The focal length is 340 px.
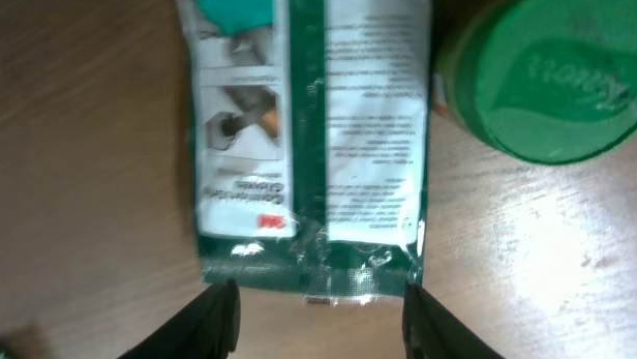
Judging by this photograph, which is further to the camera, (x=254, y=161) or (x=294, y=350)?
(x=294, y=350)

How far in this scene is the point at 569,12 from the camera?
115mm

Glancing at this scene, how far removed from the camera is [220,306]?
0.08m

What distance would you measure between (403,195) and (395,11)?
0.10 meters

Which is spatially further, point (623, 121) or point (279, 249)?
point (279, 249)

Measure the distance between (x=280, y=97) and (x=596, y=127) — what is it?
0.454 ft

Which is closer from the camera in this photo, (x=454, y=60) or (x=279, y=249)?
(x=454, y=60)

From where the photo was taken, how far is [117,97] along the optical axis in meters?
0.22

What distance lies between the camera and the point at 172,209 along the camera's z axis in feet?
0.80

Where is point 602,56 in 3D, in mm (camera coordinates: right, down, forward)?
(100, -43, 119)

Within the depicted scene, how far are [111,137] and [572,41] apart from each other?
0.850 feet

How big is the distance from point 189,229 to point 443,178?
7.28 inches

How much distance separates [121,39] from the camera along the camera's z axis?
0.679 feet

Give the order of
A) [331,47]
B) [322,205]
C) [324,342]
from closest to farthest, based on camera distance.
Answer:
1. [331,47]
2. [322,205]
3. [324,342]

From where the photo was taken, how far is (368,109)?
17.8 cm

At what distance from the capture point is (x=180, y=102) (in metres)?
0.22

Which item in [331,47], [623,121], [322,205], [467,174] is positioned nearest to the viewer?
[623,121]

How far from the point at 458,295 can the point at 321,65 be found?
195mm

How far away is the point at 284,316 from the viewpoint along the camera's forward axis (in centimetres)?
27.0

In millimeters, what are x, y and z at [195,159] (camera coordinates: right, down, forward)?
(-76, -12, 206)

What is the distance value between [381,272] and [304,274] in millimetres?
47

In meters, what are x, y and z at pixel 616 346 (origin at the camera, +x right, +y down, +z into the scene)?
(0.226, 0.126, 0.257)

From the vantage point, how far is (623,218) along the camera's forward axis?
22.4 centimetres
